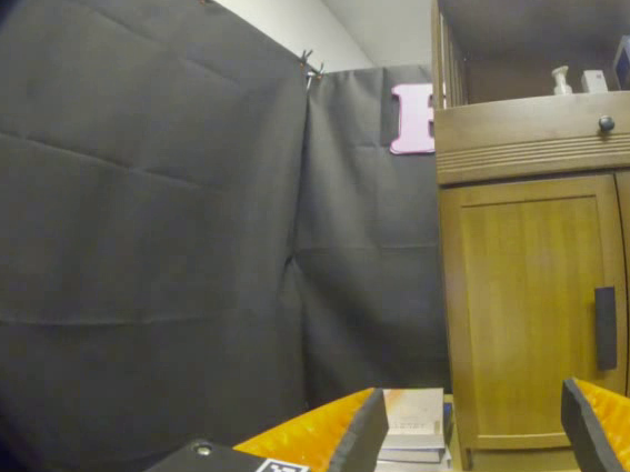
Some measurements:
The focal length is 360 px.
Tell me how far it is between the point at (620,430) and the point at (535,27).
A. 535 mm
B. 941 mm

B. 941 mm

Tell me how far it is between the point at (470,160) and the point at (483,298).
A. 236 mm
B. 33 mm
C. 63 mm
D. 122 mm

A. 236 mm

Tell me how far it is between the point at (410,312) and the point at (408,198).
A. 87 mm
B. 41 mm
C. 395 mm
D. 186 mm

C. 395 mm

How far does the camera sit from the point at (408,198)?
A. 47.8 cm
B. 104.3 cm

B. 104.3 cm

